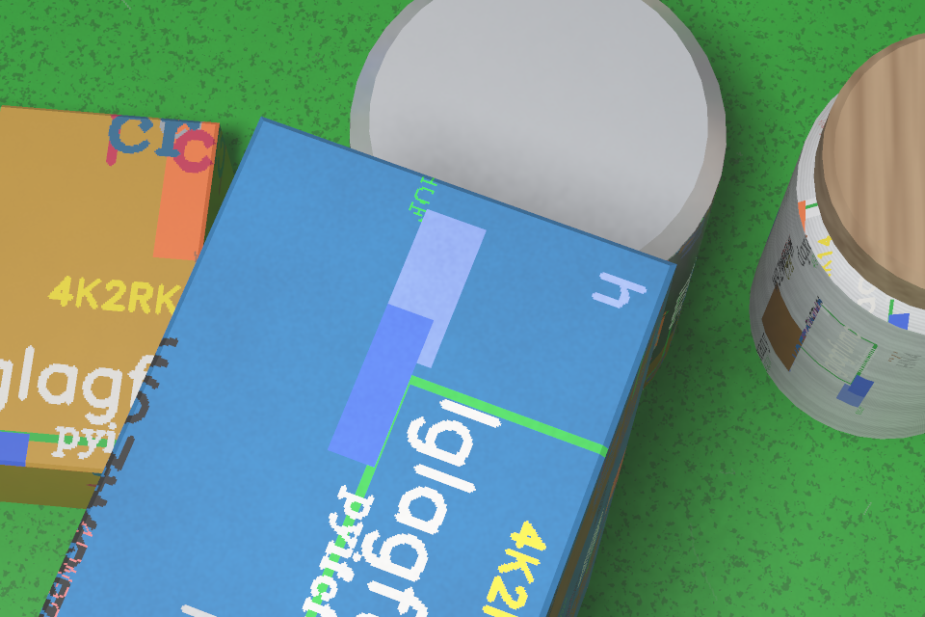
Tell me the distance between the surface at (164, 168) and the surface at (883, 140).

About 0.165 m.

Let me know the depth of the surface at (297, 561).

It's roughly 0.277 m from the lens.

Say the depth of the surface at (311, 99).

The camera is 0.543 m from the surface at (311, 99).

